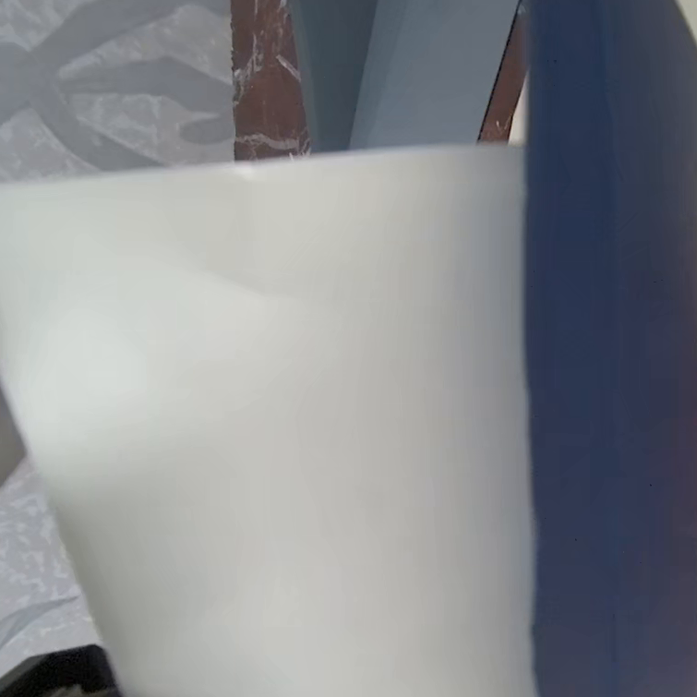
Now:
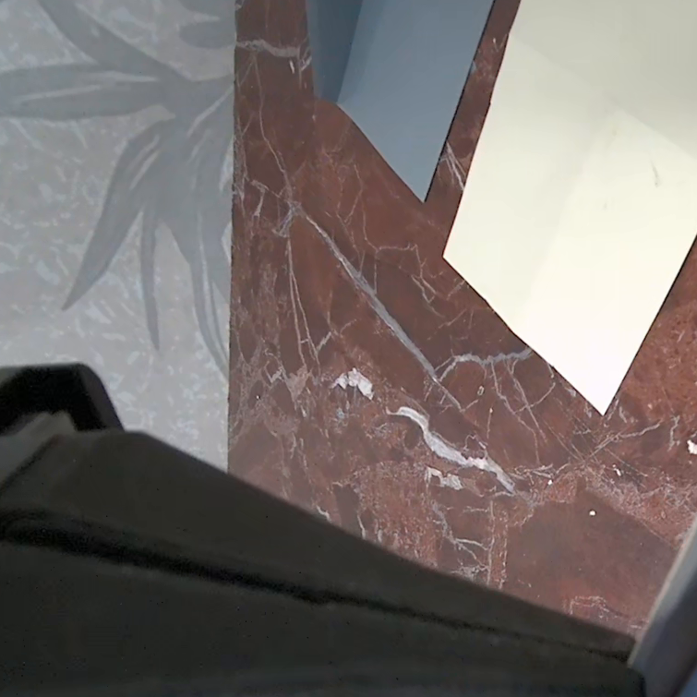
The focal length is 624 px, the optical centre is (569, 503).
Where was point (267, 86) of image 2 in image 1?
hidden
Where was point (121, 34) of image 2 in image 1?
[122, 141]
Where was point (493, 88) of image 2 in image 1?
hidden
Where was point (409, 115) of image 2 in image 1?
hidden
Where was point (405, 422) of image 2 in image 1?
hidden
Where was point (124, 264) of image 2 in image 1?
hidden
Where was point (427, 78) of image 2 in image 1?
hidden
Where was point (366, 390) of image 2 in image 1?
hidden
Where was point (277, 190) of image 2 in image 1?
hidden
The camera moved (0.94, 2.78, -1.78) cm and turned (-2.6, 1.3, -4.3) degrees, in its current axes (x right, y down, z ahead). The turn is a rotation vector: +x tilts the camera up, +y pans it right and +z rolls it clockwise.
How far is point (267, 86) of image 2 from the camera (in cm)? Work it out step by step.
In image 1: hidden, so can't triangulate
Depth by eye ≈ 46.5 cm
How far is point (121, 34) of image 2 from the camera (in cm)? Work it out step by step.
In image 1: (122, 141)
Lens distortion: small, but non-square pixels can throw off triangulation
Depth by eye ≈ 48.1 cm
